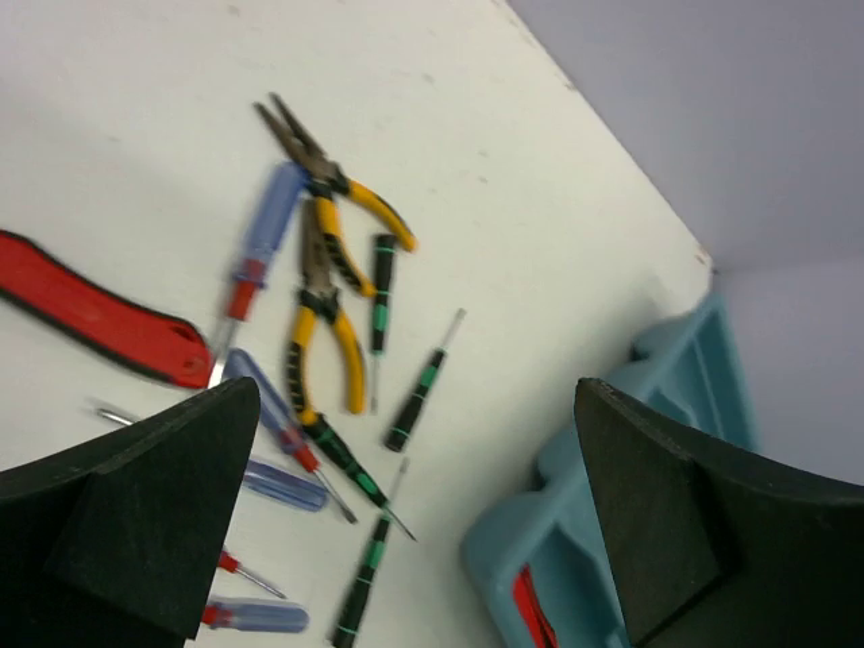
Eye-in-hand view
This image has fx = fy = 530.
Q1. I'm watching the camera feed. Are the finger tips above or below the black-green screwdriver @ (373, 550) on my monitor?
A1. Above.

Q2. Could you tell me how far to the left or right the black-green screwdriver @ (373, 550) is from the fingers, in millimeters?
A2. Left by 43 millimeters.

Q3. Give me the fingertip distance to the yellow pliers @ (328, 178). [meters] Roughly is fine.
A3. About 0.29 meters.

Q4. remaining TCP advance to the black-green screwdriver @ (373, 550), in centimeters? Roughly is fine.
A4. About 4 centimeters.

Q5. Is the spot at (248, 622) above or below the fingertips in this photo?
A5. Below.

